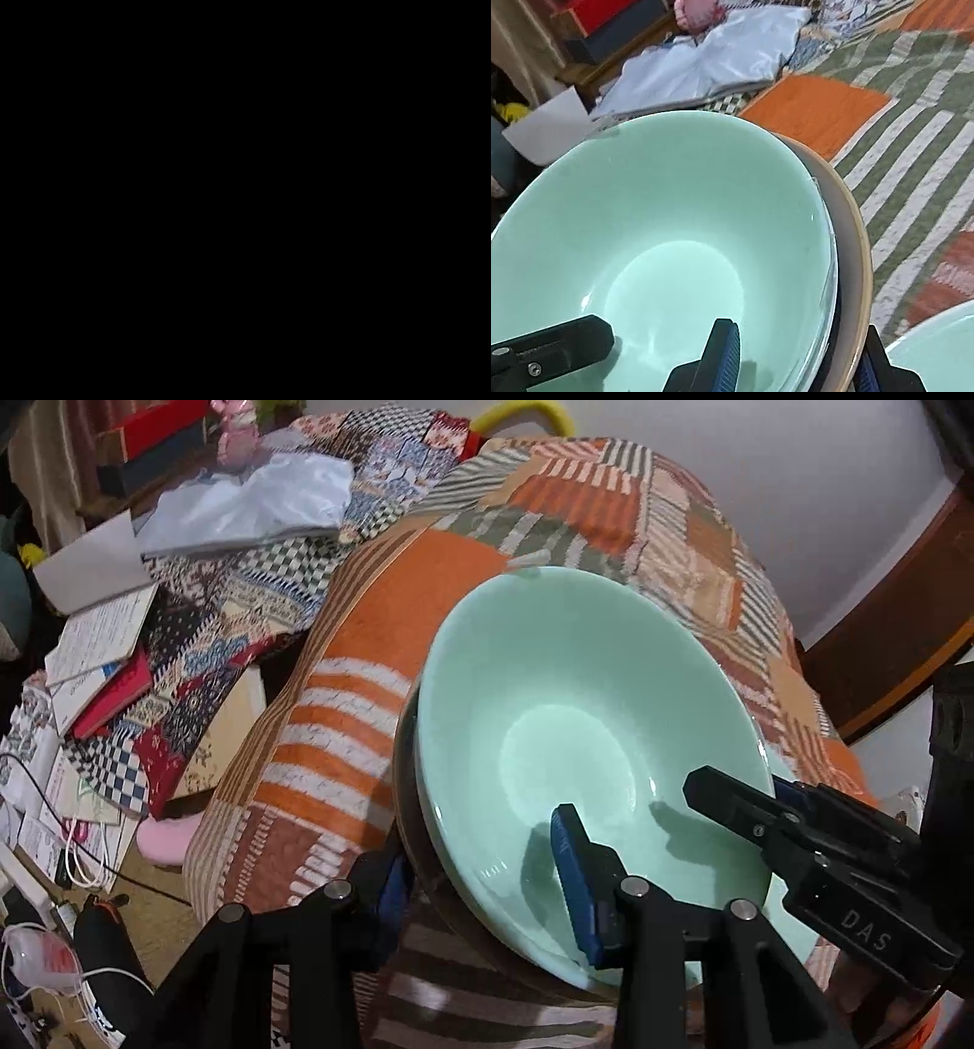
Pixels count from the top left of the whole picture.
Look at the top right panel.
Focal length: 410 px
In this image, which is closer: the point at [767, 141] or the point at [939, 255]?
For the point at [767, 141] versus the point at [939, 255], closer to the camera is the point at [767, 141].
From this vantage point, how far off is the point at [625, 209]?
The image puts the point at [625, 209] at a depth of 7.1 inches.
For this image, determine the depth of the point at [897, 142].
By my estimate, the point at [897, 142] is 10.3 inches from the camera.
Find the distance between the point at [496, 15] and the camera.
The estimated depth of the point at [496, 15] from the camera is 49.1 inches.
How far is it from the point at [897, 142] over to the point at [625, 209]?
The direct distance between the point at [897, 142] and the point at [625, 209] works out to 7.3 inches.
Would the point at [968, 386] be more than 3.3 inches from the camera in this shot?
yes
please estimate depth for the point at [679, 322]
In camera coordinates, the point at [679, 322] has a depth of 6.3 inches.
How far does the point at [496, 15] sit from the point at [968, 386]?
Taking depth into account, the point at [968, 386] and the point at [496, 15] are 66.5 inches apart.
